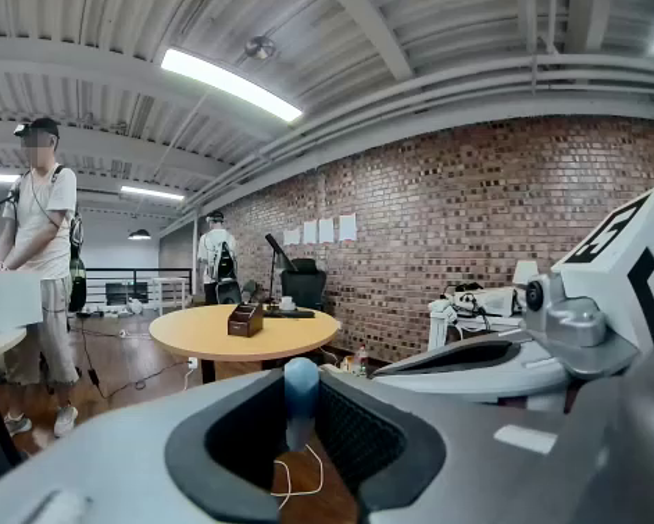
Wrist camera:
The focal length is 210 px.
[request] is there a dark brown open box here
Yes or no?
[reply] Yes.
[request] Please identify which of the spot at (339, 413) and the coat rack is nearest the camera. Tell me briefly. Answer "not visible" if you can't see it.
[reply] not visible
[request] What is the direct line distance between the spot at (376, 334) and the spot at (275, 110)? Tell me briefly.
[reply] Roughly 2.40 metres.
